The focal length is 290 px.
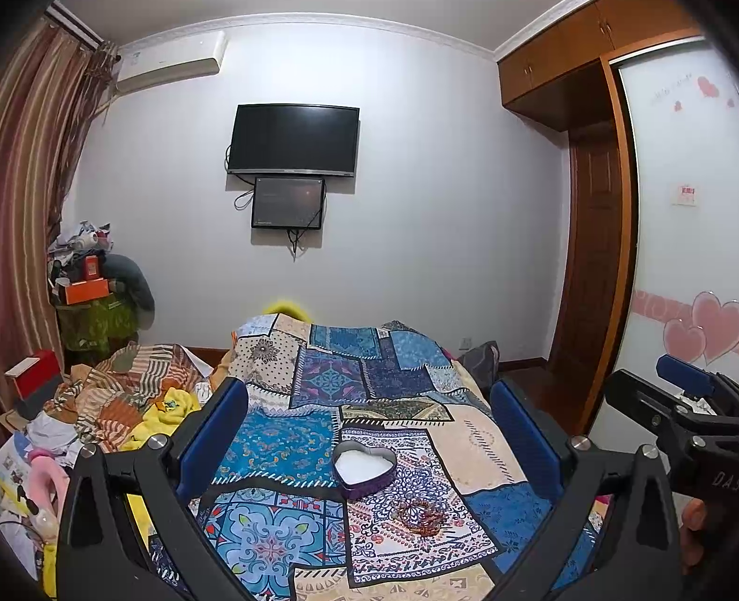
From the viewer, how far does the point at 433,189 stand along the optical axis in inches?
65.79

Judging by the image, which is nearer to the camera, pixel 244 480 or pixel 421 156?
pixel 244 480

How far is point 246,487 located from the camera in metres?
0.322

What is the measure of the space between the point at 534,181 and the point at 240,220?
6.699 ft

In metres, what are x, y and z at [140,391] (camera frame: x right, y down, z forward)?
(-0.825, 0.329, 0.762)

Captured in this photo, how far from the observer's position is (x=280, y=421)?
558 millimetres

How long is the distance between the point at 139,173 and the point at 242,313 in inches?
46.80

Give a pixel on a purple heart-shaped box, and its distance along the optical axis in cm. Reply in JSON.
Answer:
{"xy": [365, 469], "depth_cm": 38.0}

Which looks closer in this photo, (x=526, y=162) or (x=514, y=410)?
(x=514, y=410)

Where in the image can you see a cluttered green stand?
(93, 320)

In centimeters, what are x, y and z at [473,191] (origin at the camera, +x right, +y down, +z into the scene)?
(68.2, -71.1, 172.1)

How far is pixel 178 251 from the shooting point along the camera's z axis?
1455mm

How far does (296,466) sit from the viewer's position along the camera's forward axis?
1.308 ft

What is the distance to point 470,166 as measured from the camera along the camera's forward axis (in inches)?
66.07

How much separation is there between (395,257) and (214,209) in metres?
1.119

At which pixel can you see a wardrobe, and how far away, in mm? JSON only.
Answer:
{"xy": [590, 258], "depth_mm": 1634}

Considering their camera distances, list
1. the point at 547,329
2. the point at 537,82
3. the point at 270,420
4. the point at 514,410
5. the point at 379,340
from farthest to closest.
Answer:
the point at 547,329, the point at 537,82, the point at 379,340, the point at 270,420, the point at 514,410

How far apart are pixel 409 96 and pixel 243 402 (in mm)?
1961

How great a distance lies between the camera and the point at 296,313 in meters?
1.641

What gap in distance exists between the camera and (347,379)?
2.604ft

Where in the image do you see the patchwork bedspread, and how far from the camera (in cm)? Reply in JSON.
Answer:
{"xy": [283, 447], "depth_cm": 42.9}
